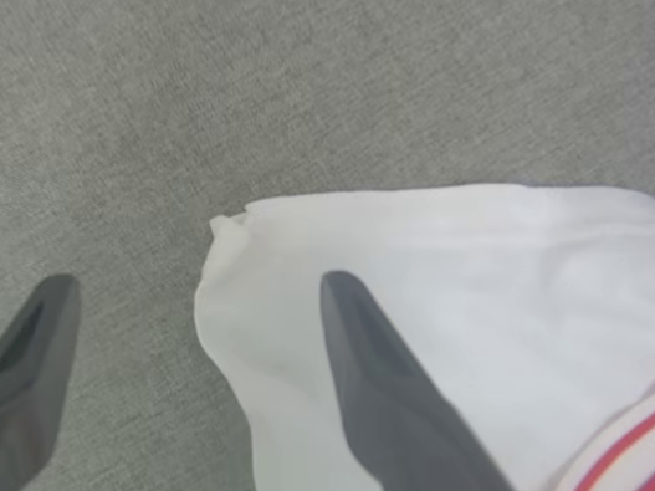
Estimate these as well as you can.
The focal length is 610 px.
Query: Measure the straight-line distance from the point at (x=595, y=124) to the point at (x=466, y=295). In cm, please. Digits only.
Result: 6.9
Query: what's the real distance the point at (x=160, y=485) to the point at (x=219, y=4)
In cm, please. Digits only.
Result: 15.2
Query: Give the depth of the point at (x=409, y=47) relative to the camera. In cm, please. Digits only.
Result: 19.8
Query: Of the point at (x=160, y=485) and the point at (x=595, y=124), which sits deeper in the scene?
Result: point at (x=595, y=124)
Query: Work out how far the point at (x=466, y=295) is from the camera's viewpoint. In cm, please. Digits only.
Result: 18.7
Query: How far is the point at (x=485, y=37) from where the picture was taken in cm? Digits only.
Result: 20.1
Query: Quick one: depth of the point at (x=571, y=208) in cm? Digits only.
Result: 19.6
